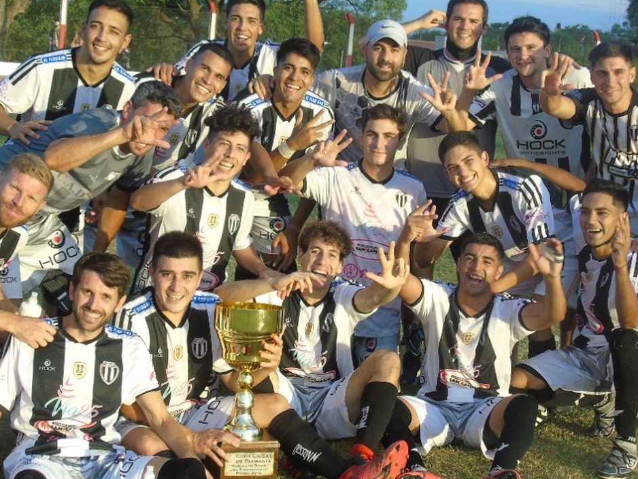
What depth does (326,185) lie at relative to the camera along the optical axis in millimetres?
5436

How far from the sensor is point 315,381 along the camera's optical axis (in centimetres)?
470

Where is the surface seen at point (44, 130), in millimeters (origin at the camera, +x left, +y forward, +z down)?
(1418, 5141, -560)

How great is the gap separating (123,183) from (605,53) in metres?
2.75

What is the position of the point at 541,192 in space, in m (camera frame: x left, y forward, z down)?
(-1.18, 5.38, -0.25)

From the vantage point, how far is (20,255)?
4961mm

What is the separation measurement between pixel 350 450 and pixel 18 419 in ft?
4.74

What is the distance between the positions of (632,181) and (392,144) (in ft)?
4.50

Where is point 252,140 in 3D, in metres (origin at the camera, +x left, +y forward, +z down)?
(0.36, 5.38, -0.53)

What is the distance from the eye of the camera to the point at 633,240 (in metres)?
4.70

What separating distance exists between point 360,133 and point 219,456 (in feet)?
8.23

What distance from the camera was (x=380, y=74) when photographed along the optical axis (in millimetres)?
5893

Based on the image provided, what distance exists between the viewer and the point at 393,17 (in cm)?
4084

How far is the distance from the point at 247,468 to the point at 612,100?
118 inches

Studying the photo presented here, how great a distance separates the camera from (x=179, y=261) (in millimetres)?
4227

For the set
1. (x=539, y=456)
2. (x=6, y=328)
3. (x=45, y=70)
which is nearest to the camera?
(x=6, y=328)

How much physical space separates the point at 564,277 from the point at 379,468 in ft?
6.21

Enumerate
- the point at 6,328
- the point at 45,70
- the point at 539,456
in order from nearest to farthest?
1. the point at 6,328
2. the point at 539,456
3. the point at 45,70

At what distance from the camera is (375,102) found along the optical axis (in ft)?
19.7

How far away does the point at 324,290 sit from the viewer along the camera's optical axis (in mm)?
4739

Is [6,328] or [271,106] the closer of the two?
[6,328]

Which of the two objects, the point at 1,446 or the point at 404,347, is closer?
the point at 1,446
